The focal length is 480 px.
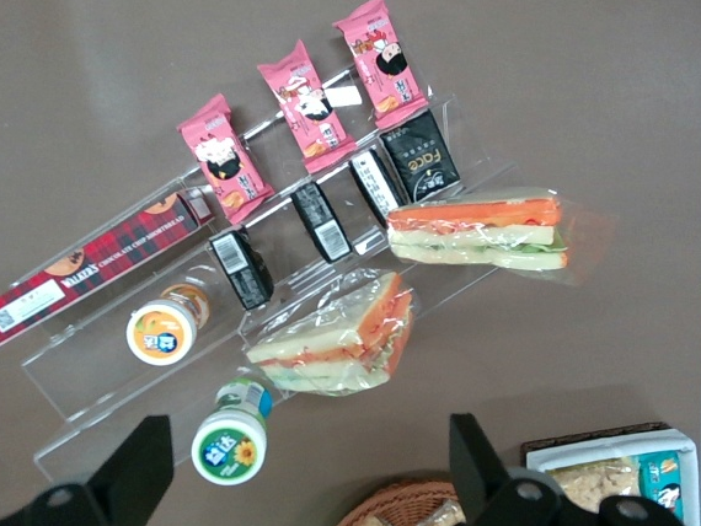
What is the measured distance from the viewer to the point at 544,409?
62.4 cm

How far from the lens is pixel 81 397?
0.58m

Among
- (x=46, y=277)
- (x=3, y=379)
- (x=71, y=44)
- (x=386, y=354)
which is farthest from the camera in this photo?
(x=3, y=379)

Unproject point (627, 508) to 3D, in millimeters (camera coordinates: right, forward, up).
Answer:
(53, 91, -47)

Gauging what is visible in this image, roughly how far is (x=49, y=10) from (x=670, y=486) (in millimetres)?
928

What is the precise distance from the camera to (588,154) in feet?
1.86

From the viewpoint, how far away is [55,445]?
23.10 inches

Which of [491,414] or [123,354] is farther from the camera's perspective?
[491,414]

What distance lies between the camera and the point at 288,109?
47.2 cm

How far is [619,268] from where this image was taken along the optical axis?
1.957 feet

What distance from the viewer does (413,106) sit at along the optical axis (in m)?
0.49

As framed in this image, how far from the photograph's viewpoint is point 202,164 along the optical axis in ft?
1.56

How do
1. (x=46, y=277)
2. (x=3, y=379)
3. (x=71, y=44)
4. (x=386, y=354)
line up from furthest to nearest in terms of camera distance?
(x=3, y=379) → (x=71, y=44) → (x=46, y=277) → (x=386, y=354)

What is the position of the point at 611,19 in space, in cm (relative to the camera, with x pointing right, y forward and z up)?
(30.2, 54.2, 28.3)

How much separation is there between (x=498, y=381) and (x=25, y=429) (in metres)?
0.60

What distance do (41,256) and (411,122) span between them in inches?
17.75

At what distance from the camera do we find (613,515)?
0.297 ft

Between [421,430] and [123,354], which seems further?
[421,430]

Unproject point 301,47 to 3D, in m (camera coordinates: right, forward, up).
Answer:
(-0.049, 0.469, 0.216)

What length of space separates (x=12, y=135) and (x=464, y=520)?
0.70 metres

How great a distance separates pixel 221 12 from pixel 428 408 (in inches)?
21.02

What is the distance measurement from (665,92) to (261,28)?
1.577 feet

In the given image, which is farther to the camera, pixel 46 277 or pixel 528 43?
pixel 528 43
